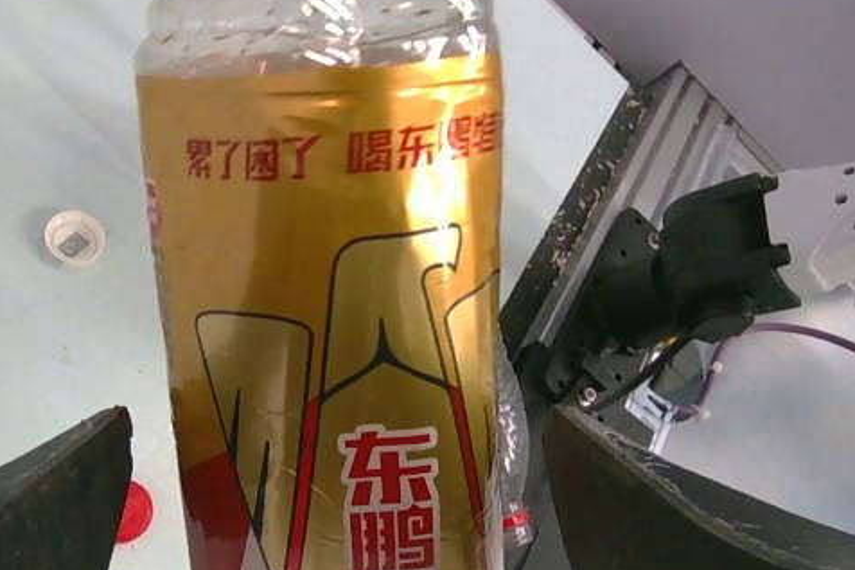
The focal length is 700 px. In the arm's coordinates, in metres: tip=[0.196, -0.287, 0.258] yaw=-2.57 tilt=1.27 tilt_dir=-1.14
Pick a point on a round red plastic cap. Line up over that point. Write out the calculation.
Round red plastic cap: pixel (137, 516)
Going straight down, the gripper lands at: (337, 421)
Error right in the image ≈ -0.005 m
Error up in the image ≈ 0.003 m
Image right, in the arm's axes = (cos(yaw), sin(yaw)) = (cos(-2.57), sin(-2.57)) = (-0.841, -0.541)
Image up, in the arm's axes = (-sin(yaw), cos(yaw)) = (0.541, -0.841)
Move = error right * image right + error up * image up = -0.005 * (-0.841, -0.541) + 0.003 * (0.541, -0.841) = (0.006, 0.000) m
Target = tip + move = (0.196, -0.287) + (0.006, 0.000) = (0.202, -0.287) m
Length of the move = sqrt(0.006^2 + 0.000^2) = 0.006 m
Lined up to begin with (within 0.02 m)? 0.006 < 0.02, so yes
